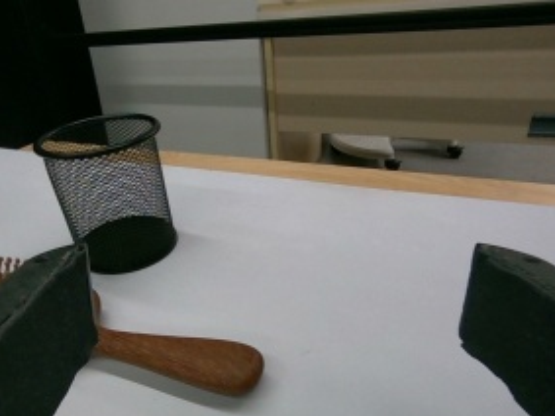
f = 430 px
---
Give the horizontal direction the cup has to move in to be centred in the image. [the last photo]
Right.
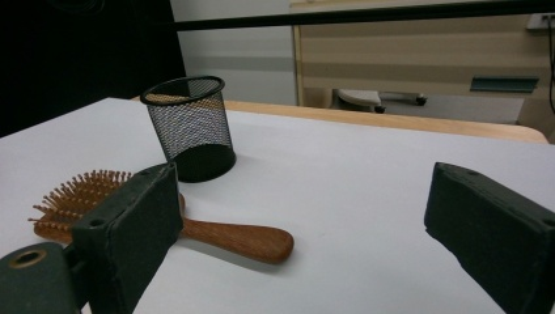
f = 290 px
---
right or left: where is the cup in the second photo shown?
Left.
